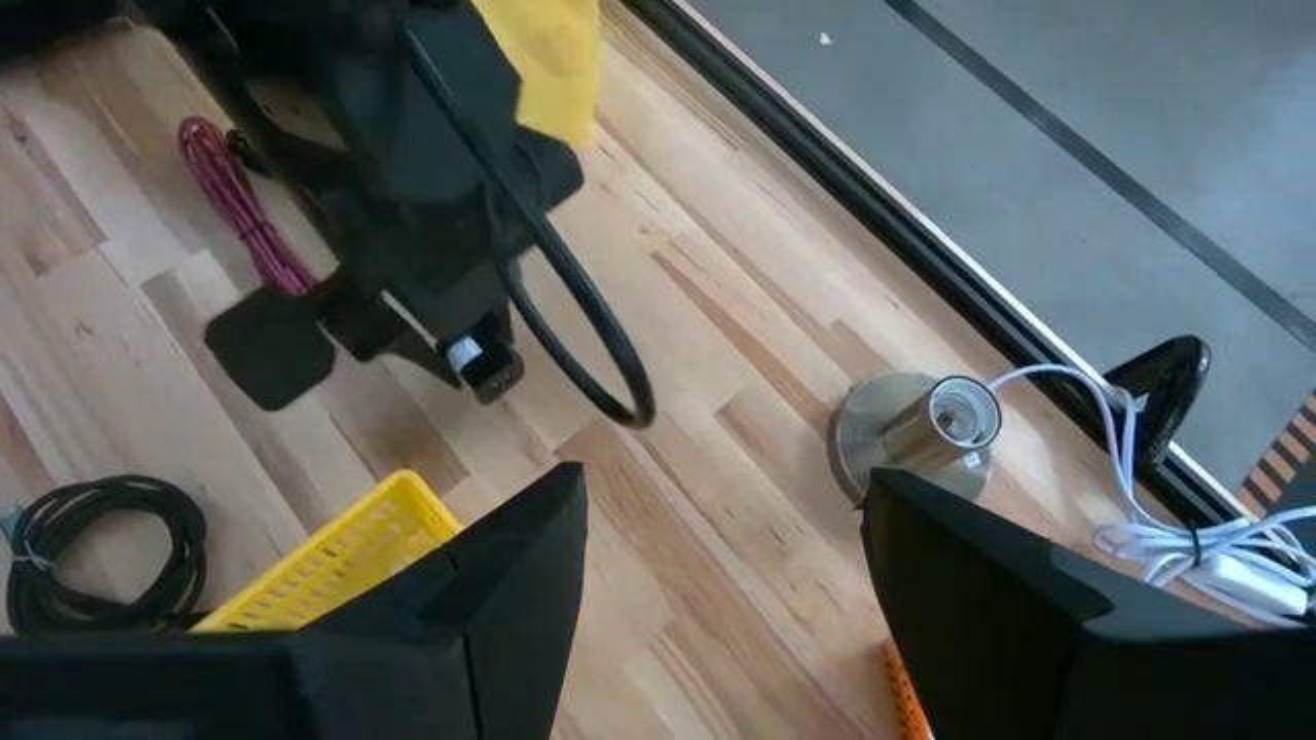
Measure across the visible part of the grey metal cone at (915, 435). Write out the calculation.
Real size ≈ 10.0 cm
Edge pixels: (827, 442), (999, 429)
Size in pixels = √((999 - 827)² + (442 - 429)²) = 172 px
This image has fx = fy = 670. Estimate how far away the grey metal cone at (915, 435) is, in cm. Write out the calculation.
Distance = focal length × real size / size in pixels = 670 × 10.0 / 172 = 39.0 cm
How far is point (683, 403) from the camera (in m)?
0.427
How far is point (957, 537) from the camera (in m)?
0.076
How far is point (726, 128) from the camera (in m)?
0.520
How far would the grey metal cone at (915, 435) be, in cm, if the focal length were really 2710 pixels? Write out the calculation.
Distance = focal length × real size / size in pixels = 2710 × 10.0 / 172 = 157.6 cm
